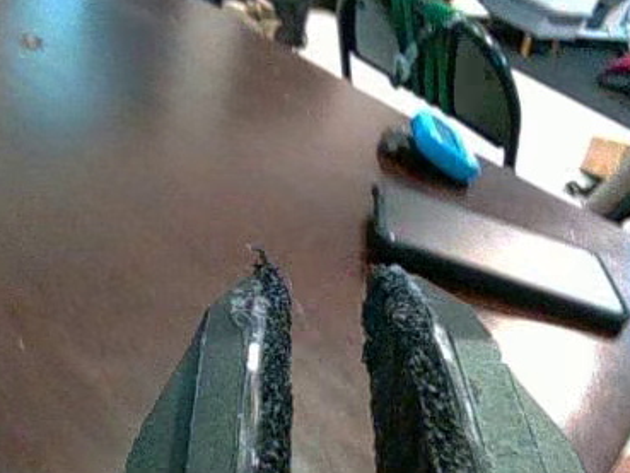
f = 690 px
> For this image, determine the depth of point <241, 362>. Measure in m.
0.081 m
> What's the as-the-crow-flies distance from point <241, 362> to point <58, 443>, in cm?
17.9 cm
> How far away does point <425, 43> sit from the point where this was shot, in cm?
98.8 cm
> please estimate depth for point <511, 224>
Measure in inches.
19.3 in
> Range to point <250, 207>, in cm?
40.8 cm
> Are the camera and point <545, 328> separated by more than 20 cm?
yes
